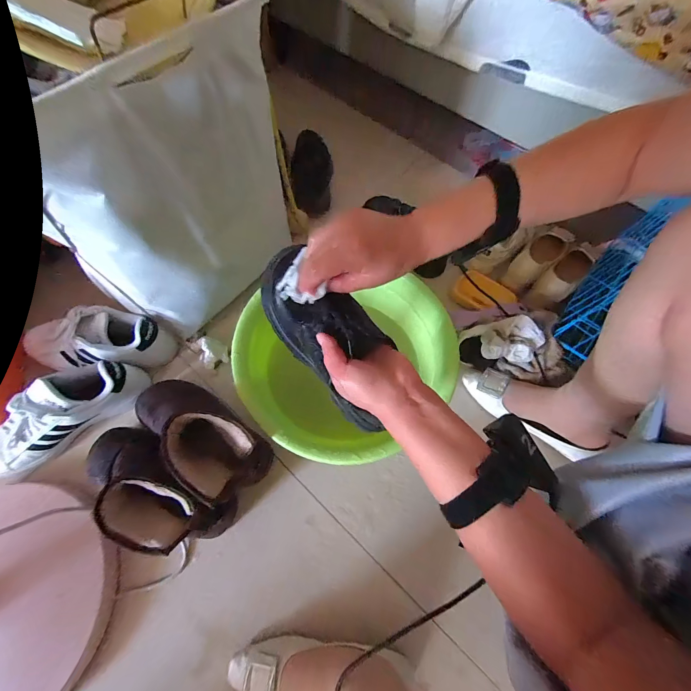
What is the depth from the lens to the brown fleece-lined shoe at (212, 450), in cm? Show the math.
Opposite edges: (149, 386), (250, 486)
Physical span across the view ~ 23.0 cm
Span in the image = sqrt((250 - 149)**2 + (486 - 386)**2) = 142 px
Focal length ~ 310 px
Depth = focal length * physical span / span in the image = 310 * 23.0 / 142 = 50.2 cm
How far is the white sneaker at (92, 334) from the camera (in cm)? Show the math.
Opposite edges: (23, 342), (177, 339)
Physical span across the view ~ 29.5 cm
Span in the image = sqrt((177 - 23)**2 + (342 - 339)**2) = 154 px
Depth = focal length * physical span / span in the image = 310 * 29.5 / 154 = 59.4 cm
